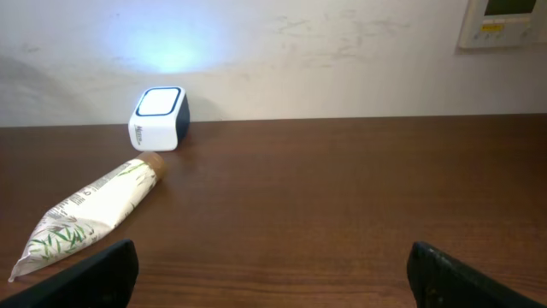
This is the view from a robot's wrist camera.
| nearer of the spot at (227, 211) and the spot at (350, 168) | the spot at (227, 211) |
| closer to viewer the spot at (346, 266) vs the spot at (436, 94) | the spot at (346, 266) |
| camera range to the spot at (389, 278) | 27.0 cm |
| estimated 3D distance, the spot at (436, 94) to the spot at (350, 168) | 30.9 cm |
